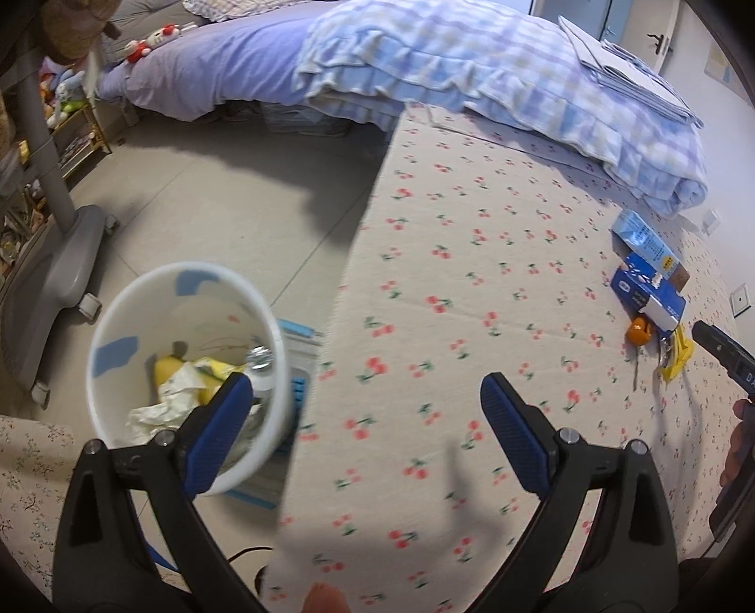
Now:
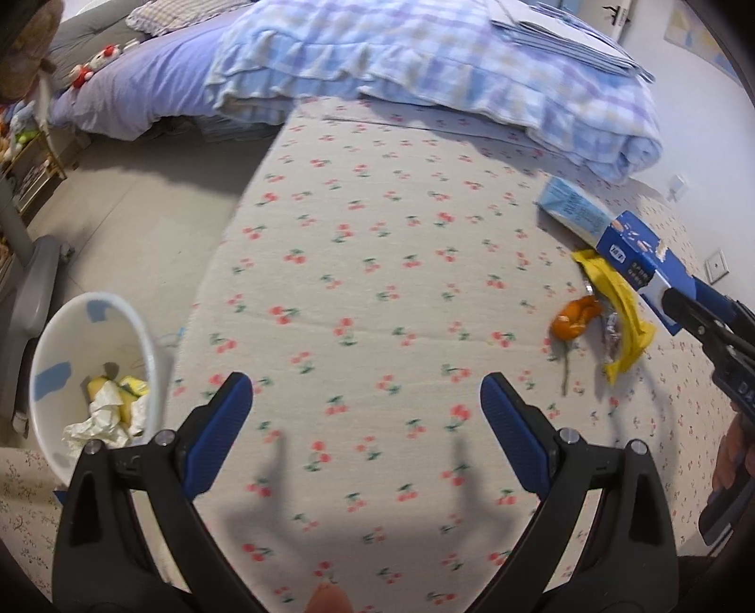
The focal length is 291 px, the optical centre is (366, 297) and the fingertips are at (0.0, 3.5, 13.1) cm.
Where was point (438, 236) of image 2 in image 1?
[547, 250]
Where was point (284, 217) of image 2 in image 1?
[423, 214]
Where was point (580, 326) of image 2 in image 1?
[648, 335]
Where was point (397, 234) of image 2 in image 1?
[518, 244]
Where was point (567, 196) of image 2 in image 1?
[639, 228]
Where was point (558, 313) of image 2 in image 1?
[632, 323]
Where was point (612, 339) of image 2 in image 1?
[665, 350]
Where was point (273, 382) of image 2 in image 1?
[433, 367]
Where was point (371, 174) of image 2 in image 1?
[489, 187]
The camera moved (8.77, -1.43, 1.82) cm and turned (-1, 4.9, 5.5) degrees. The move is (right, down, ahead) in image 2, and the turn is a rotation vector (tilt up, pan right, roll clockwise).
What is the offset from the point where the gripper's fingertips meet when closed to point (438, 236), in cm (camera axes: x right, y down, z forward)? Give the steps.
In image 1: (547, 250)
Lens distortion: too large to triangulate
Estimated depth ≈ 22.6 cm
Right of the camera ≈ 5.8 cm
Down from the camera ≈ -4.9 cm
Offset = (right, down, depth) - fingertips = (5.8, -4.9, 22.6) - (0.0, 3.5, 13.1) = (5.8, -8.4, 9.5) cm
Between the fingers? no
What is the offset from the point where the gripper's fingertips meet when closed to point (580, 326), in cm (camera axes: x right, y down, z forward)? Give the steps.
In image 1: (648, 335)
Lens distortion: too large to triangulate
Estimated depth ≈ 17.3 cm
Right of the camera ≈ 16.0 cm
Down from the camera ≈ 2.2 cm
Offset = (right, down, depth) - fingertips = (16.0, 2.2, 17.3) - (0.0, 3.5, 13.1) = (16.0, -1.3, 4.2) cm
Between the fingers? no
